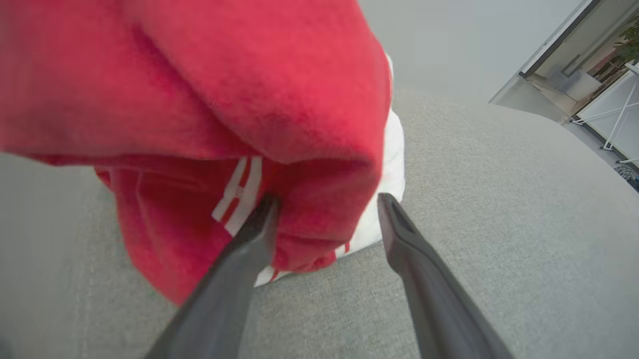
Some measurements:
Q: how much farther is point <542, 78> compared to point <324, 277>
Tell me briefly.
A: 274.4 centimetres.
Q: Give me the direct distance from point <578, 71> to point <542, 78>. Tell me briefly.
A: About 35.1 centimetres.
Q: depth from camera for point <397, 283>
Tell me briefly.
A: Looks like 15.8 centimetres.
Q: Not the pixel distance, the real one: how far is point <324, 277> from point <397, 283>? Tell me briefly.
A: My estimate is 4.8 centimetres.
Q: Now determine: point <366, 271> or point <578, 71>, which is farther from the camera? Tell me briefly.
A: Point <578, 71> is more distant.
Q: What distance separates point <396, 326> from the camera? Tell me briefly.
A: Around 14.0 centimetres.
